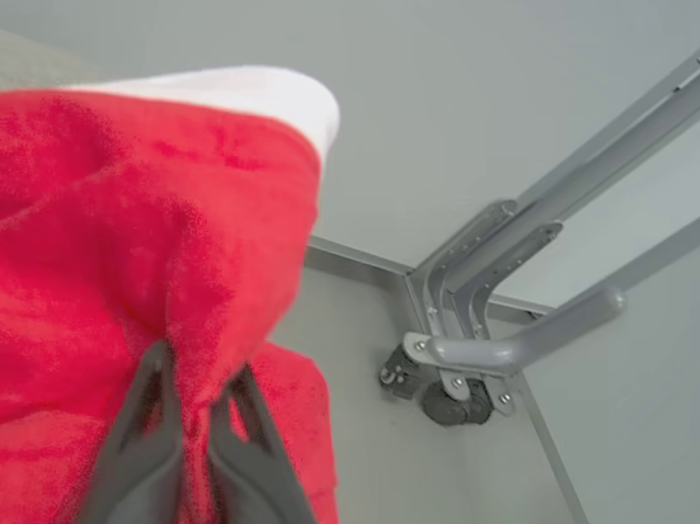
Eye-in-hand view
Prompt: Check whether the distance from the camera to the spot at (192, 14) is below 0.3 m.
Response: no

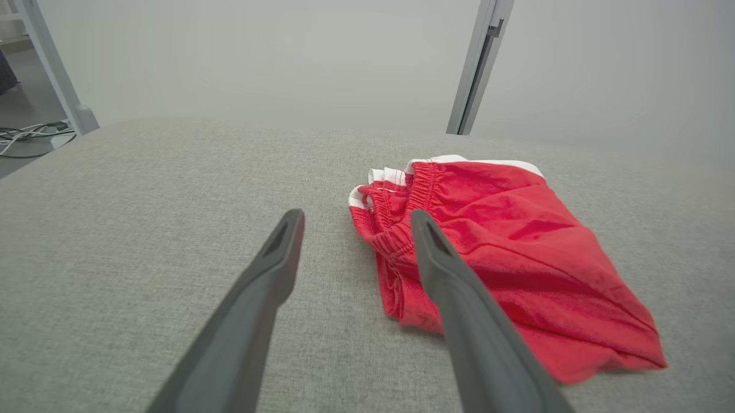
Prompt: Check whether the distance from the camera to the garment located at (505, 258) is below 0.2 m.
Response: yes

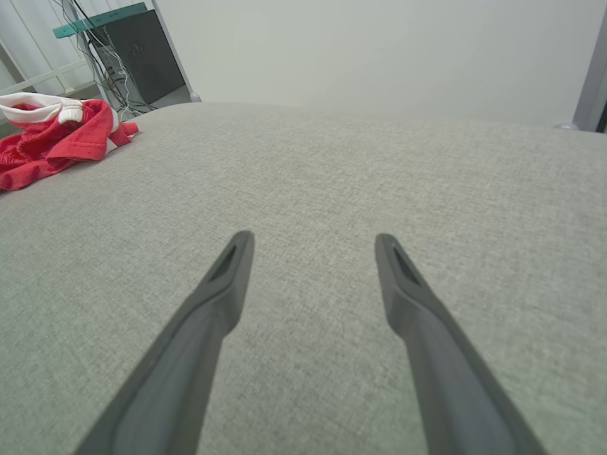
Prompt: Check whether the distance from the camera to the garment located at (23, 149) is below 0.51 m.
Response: yes

